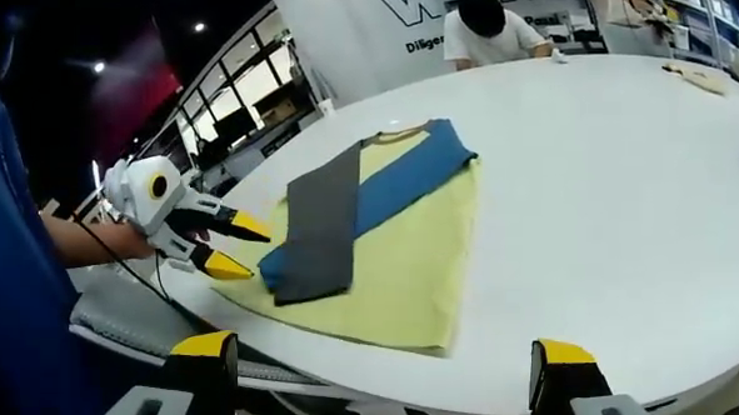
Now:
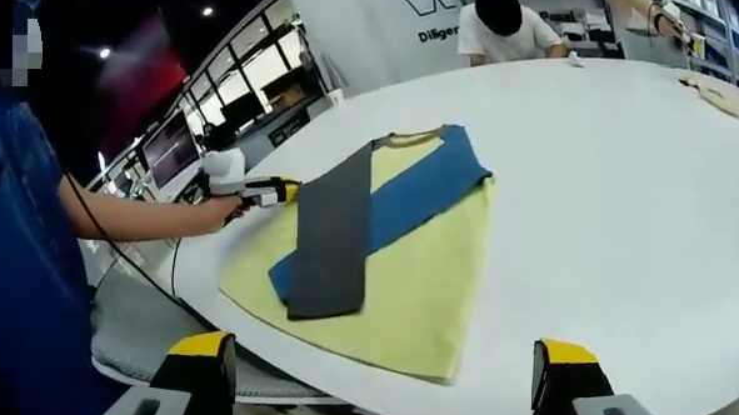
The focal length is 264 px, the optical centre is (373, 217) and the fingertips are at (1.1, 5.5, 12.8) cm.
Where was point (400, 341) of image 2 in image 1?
[390, 315]
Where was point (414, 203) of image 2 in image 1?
[401, 187]
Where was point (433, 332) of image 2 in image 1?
[425, 303]
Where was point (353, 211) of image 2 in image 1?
[341, 201]
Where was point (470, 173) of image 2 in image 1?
[456, 156]
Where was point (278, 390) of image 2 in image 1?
[261, 372]
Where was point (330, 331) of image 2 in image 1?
[318, 313]
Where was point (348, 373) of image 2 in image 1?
[336, 353]
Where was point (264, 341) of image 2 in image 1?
[251, 330]
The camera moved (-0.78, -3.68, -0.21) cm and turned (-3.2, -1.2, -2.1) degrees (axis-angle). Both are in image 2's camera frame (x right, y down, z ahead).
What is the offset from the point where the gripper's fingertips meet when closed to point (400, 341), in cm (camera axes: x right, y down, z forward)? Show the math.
In image 1: (390, 315)
Lens distortion: too large to triangulate
Depth by eye ≈ 19.9 cm
Right of the camera ≈ 2.2 cm
Down from the camera ≈ 10.3 cm
From the fingertips = (right, down, depth) - fingertips = (2.2, 10.3, 19.9) - (1.1, 5.5, 12.8) = (1.1, 4.8, 7.1) cm
Between the fingers? no
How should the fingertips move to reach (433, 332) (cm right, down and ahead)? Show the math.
In image 1: (425, 303)
Lens distortion: too large to triangulate
Depth by eye ≈ 19.4 cm
Right of the camera ≈ 4.9 cm
Down from the camera ≈ 9.3 cm
From the fingertips = (right, down, depth) - fingertips = (4.9, 9.3, 19.4) - (1.1, 5.5, 12.8) = (3.8, 3.8, 6.6) cm
Between the fingers? no
